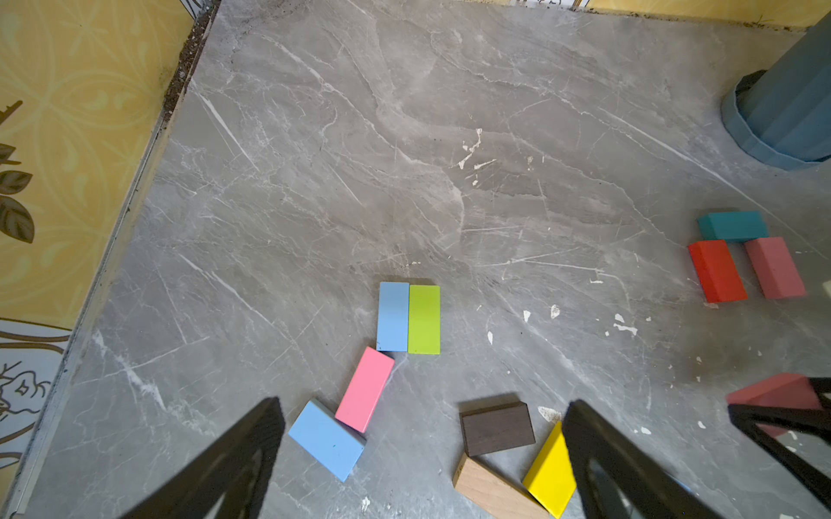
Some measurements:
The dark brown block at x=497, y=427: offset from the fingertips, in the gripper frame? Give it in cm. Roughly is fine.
7 cm to the right, 15 cm down, 10 cm forward
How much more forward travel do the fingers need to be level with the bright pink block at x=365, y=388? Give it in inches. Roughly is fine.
4 in
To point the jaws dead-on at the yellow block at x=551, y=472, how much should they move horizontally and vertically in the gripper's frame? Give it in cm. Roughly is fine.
11 cm to the right, 17 cm down
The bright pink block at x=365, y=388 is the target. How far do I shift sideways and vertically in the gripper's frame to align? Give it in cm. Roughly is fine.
5 cm to the left, 13 cm down
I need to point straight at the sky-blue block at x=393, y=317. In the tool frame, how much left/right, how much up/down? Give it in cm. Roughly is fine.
2 cm to the left, 9 cm down
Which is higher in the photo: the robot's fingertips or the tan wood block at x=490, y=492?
the robot's fingertips
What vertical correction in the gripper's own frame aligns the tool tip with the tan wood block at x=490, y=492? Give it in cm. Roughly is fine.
18 cm down
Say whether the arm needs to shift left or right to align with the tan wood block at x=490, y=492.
right
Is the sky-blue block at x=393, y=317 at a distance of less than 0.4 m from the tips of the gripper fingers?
yes
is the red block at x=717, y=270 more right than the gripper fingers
yes
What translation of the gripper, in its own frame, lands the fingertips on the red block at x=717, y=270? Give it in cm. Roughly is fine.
31 cm to the right, 7 cm down, 20 cm forward
